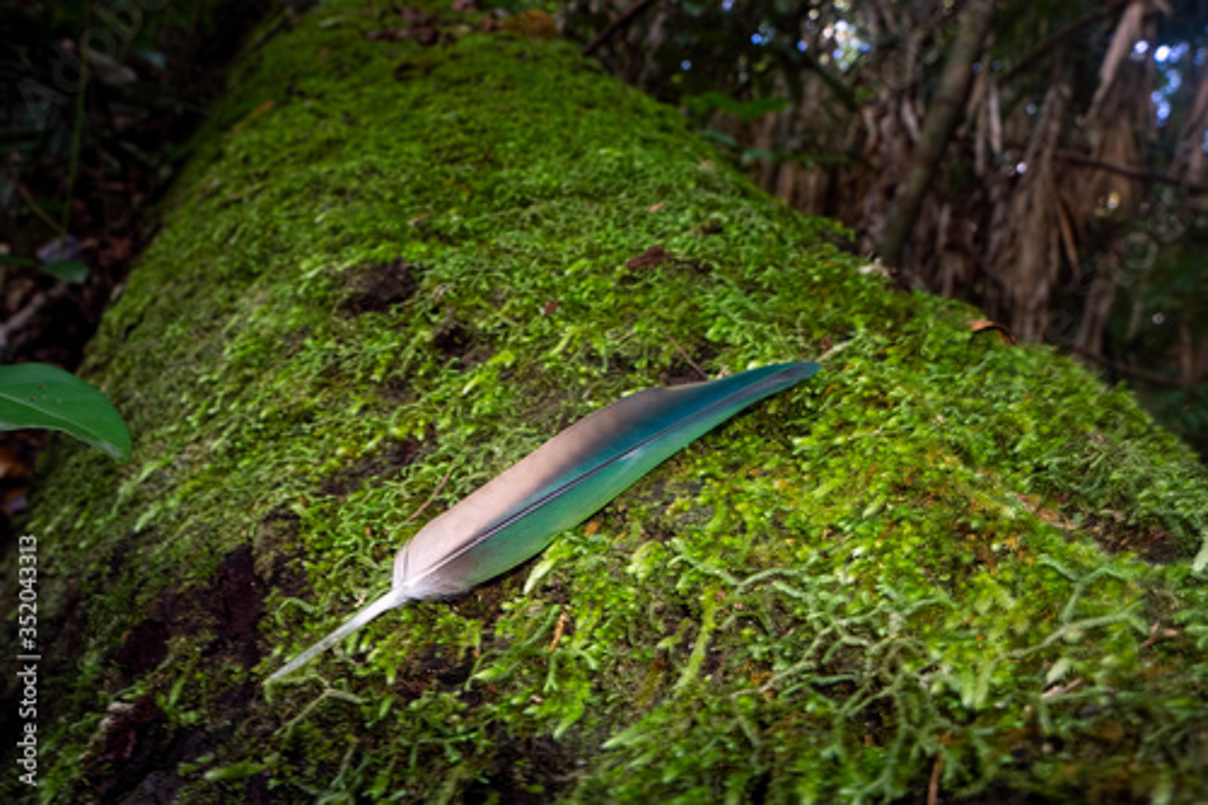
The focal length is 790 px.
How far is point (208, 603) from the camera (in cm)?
16.6
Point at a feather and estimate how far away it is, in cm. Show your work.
Position in the image: (559, 489)
Endpoints: (269, 678), (815, 363)
Size in the image = √((815 - 269)² + (678 - 363)²) = 630 px
Actual size ≈ 12.5 cm
Distance from the camera = focal length · actual size / size in the image = 790 · 12.5 / 630 = 15.7 cm
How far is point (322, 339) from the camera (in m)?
0.216
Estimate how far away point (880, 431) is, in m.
0.158
